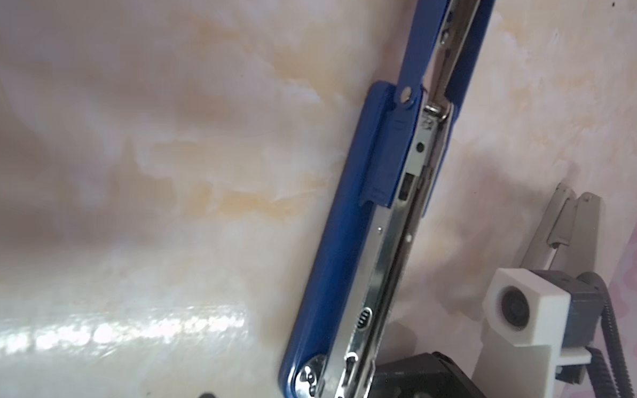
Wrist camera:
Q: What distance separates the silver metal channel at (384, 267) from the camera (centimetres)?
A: Approximately 17.0 cm.
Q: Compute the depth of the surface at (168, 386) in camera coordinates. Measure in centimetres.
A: Approximately 13.9 cm.
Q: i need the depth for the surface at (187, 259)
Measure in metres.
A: Approximately 0.130 m.
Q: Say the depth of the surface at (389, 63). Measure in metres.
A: Approximately 0.163 m.
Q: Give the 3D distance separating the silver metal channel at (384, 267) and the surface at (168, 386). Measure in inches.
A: Approximately 4.1 in.
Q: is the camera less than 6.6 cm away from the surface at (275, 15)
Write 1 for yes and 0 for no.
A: 0
